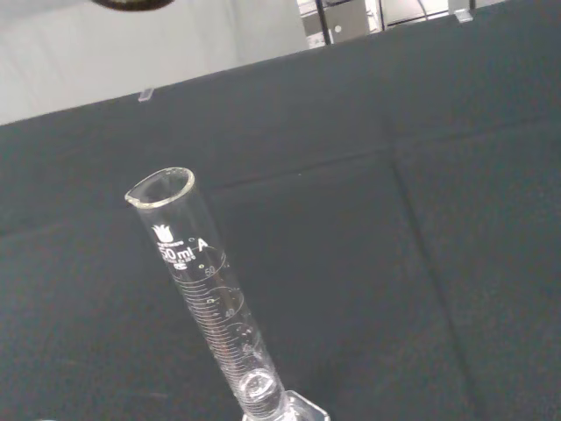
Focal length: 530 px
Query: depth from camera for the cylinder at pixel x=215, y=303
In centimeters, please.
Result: 24.9
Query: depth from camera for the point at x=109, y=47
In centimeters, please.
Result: 145.7
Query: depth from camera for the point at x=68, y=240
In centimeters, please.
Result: 57.4
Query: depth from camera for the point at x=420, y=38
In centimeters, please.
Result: 75.8
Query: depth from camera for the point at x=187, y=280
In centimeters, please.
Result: 23.9
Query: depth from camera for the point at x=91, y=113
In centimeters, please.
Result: 84.4
